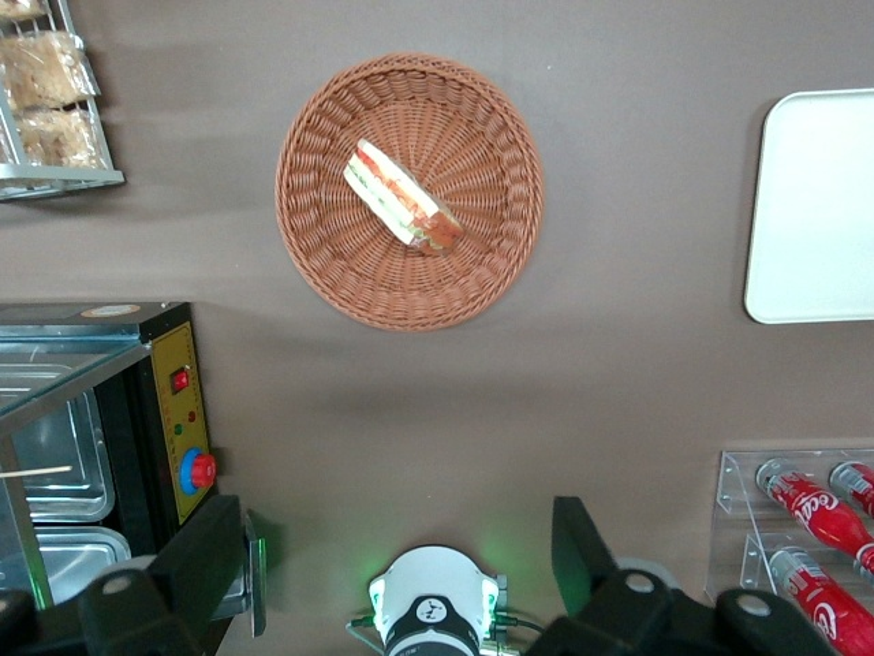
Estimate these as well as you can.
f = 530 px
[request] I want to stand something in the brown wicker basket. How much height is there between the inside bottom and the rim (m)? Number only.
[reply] 0.042
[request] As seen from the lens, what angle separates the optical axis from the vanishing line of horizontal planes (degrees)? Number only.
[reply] 75
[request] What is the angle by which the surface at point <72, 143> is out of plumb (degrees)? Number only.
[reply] 80
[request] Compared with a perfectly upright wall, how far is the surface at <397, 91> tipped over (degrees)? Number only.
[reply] 36
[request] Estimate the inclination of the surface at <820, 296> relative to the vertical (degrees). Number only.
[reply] 89
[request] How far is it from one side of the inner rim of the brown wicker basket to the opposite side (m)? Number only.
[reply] 0.275
